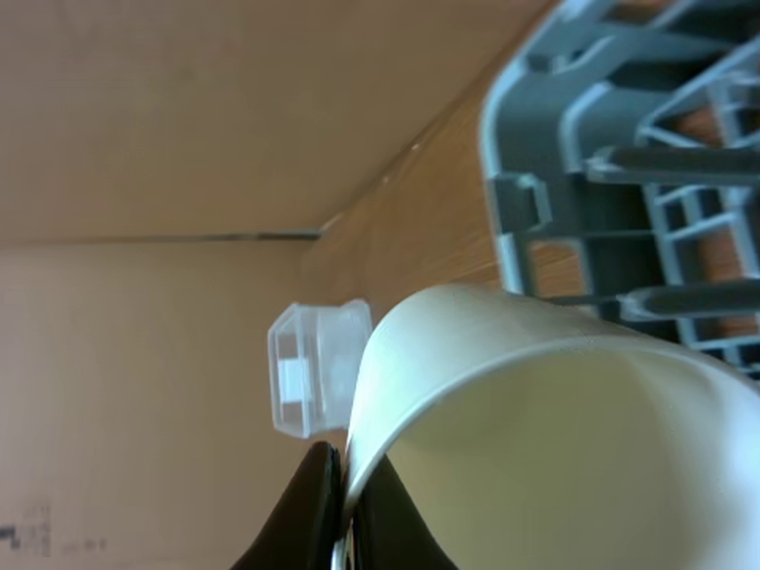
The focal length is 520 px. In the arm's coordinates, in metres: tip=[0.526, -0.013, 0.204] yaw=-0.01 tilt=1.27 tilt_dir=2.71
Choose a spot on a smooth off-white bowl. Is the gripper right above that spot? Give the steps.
Smooth off-white bowl: at (591, 450)
Going straight down, the gripper lands at: (647, 431)
Offset right in the image ≈ -0.014 m
Offset up in the image ≈ -0.009 m
Image right, in the arm's axes = (cos(yaw), sin(yaw)) = (cos(-0.01), sin(-0.01)) = (1.000, -0.010)
Image up, in the arm's axes = (-sin(yaw), cos(yaw)) = (0.010, 1.000)
Move = offset right × image right + offset up × image up = -0.014 × (1.000, -0.010) + (-0.009) × (0.010, 1.000) = (-0.014, -0.009) m
Target = tip + move = (0.526, -0.013) + (-0.014, -0.009) = (0.512, -0.022) m
Length of the move = √((-0.014)² + (-0.009)²) = 0.017 m
Lined up (within 0.02 m)? 0.017 < 0.02, so yes
